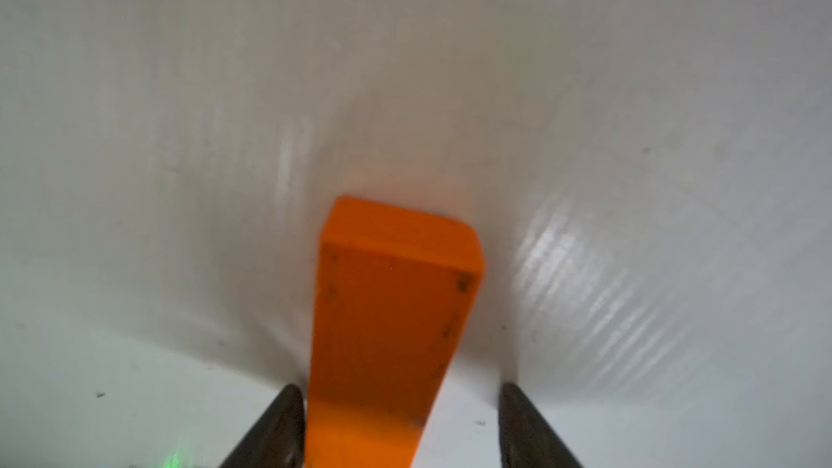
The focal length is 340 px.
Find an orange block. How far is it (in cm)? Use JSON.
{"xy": [401, 261], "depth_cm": 5.8}
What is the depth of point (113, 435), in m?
0.11
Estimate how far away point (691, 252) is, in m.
0.07
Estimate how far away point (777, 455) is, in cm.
10.0
